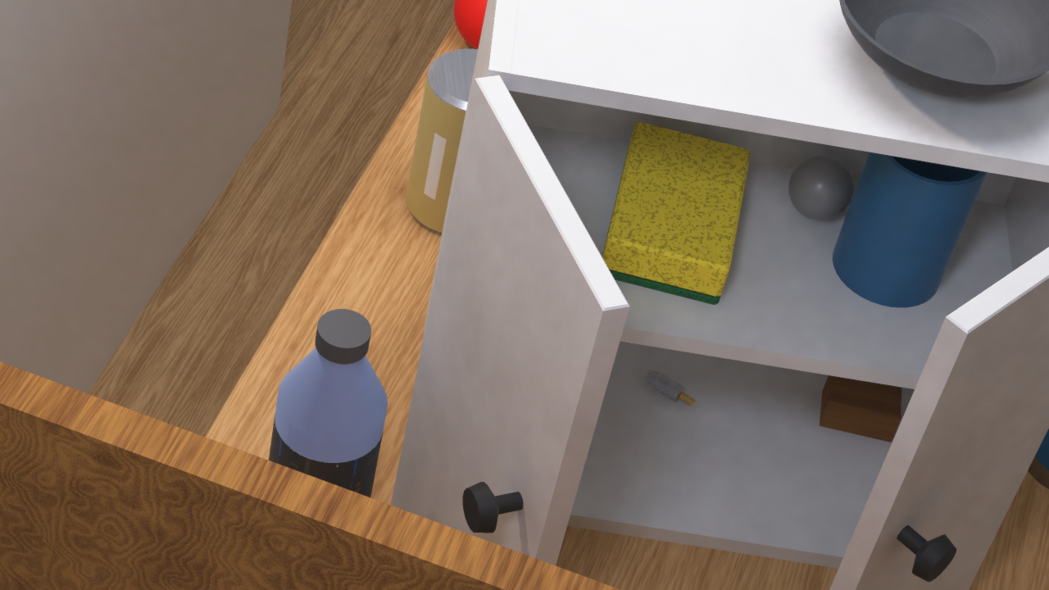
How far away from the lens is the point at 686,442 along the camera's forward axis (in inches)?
58.78

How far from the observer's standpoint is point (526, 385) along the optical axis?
118.3 cm

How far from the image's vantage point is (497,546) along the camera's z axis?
0.900 m

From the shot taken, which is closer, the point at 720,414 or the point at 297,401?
the point at 297,401

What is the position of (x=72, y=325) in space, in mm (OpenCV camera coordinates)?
(-457, 31, 2310)

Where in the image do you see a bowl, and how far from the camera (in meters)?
(954, 43), 1.267 meters

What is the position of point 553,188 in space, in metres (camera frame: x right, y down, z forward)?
(0.014, -0.053, 1.132)

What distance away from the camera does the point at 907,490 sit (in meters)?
1.203

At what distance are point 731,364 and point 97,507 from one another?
69.4 centimetres

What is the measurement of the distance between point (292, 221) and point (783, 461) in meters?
1.281

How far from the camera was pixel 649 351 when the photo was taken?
1.547 meters

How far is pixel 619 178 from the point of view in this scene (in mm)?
1406

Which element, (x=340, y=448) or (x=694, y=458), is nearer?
(x=340, y=448)

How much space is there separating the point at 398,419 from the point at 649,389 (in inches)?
6.73

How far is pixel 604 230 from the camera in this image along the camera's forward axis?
1.370 meters

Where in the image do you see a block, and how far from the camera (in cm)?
(860,407), 150.7 cm

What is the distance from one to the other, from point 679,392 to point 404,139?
30.9cm

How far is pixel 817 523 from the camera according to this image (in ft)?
4.800

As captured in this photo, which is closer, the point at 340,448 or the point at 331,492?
the point at 331,492
